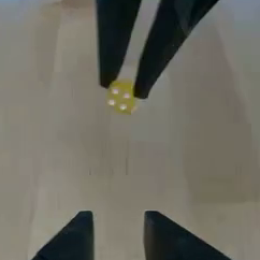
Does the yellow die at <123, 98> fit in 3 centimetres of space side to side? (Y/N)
Y.
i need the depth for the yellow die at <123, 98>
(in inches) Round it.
~7 inches.
